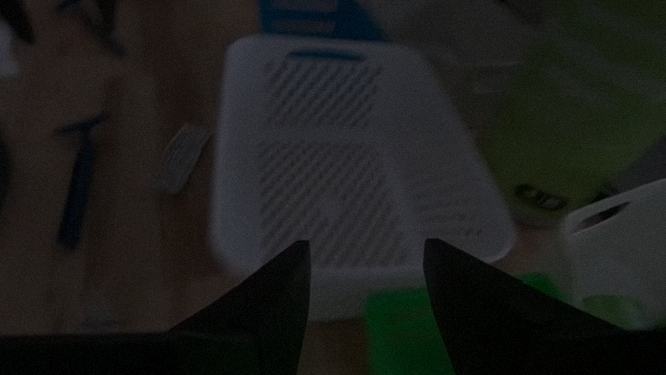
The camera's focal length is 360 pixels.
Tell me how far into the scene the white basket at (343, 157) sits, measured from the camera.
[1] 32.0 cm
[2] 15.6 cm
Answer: [1] 32.0 cm
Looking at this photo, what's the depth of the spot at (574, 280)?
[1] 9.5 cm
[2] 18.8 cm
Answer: [2] 18.8 cm
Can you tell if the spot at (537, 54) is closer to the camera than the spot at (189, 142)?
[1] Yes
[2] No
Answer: [1] Yes
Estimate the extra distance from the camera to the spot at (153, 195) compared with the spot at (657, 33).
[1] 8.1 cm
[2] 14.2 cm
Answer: [1] 8.1 cm
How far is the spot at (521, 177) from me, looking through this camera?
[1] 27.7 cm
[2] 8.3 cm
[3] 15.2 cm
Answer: [1] 27.7 cm
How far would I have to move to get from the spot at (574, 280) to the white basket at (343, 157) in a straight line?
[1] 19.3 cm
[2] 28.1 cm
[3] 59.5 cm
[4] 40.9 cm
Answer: [1] 19.3 cm
